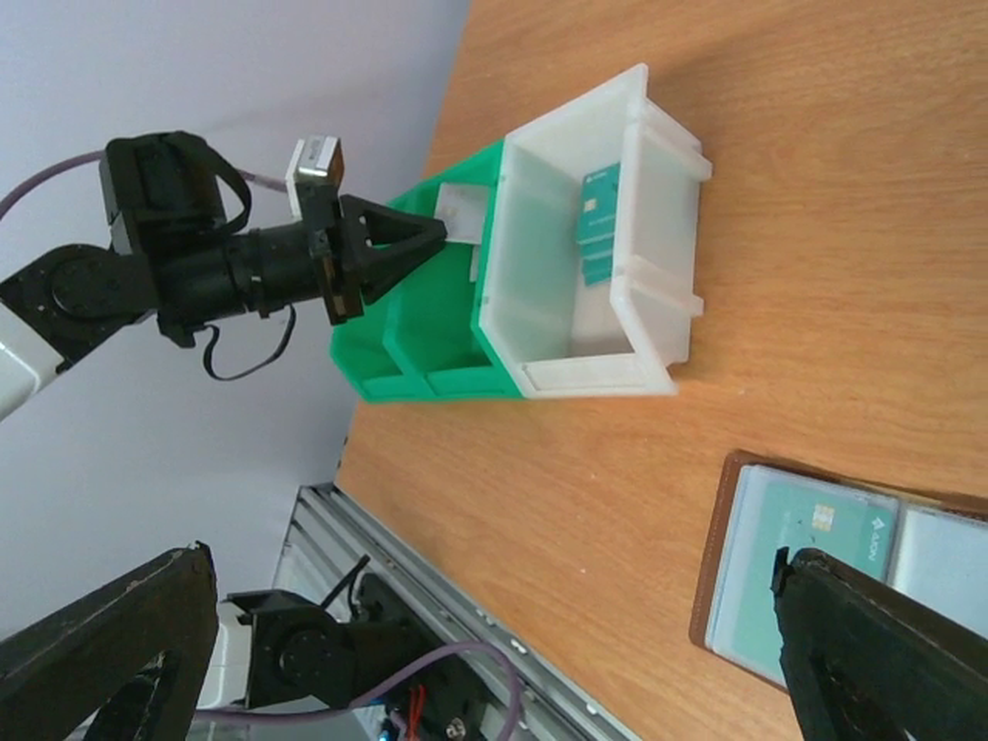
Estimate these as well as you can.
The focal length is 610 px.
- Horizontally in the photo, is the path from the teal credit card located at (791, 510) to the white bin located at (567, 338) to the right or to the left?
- left
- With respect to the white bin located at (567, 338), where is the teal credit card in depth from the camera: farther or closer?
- closer
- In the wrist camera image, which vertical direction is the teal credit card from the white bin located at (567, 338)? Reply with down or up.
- down
